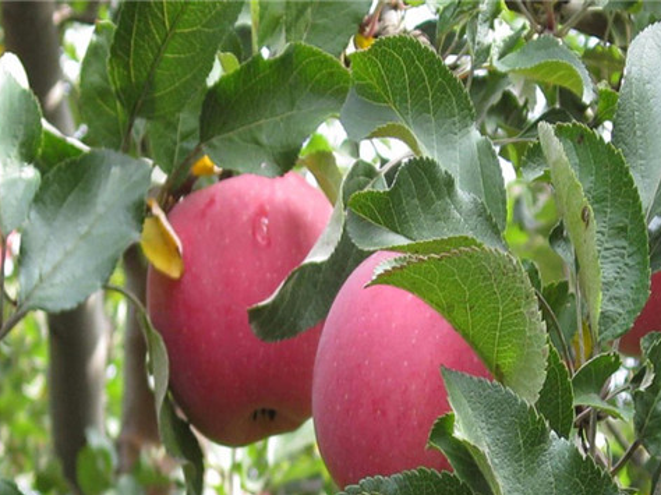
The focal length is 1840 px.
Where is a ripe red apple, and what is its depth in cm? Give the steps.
Pixel: (221, 299)
Edges: (229, 444), (246, 176)
Size in pixels = √((246 - 229)² + (444 - 176)²) = 269 px
Real size ≈ 9.1 cm
Depth = focal length · real size / size in pixels = 1840 · 9.1 / 269 = 62.2 cm
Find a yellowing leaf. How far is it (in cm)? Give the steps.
Pixel: (162, 243)
Edges: (148, 201), (173, 278)
Size in pixels = √((173 - 148)² + (278 - 201)²) = 81 px
Real size ≈ 2.7 cm
Depth = focal length · real size / size in pixels = 1840 · 2.7 / 81 = 61.3 cm
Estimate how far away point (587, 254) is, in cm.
44.5
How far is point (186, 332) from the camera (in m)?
0.623
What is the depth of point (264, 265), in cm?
62.1
